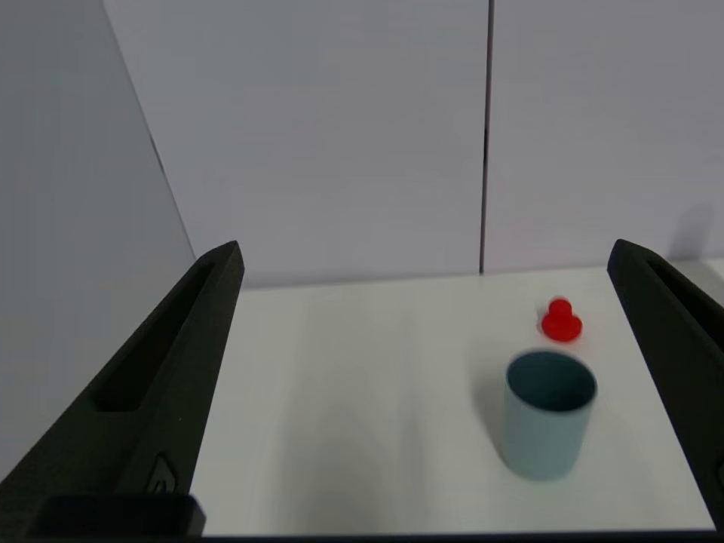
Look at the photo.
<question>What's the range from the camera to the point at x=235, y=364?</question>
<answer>58.7 cm.</answer>
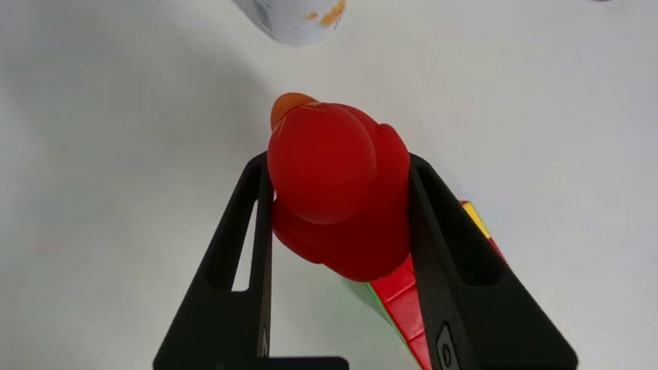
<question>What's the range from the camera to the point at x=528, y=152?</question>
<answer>23.5 cm.</answer>
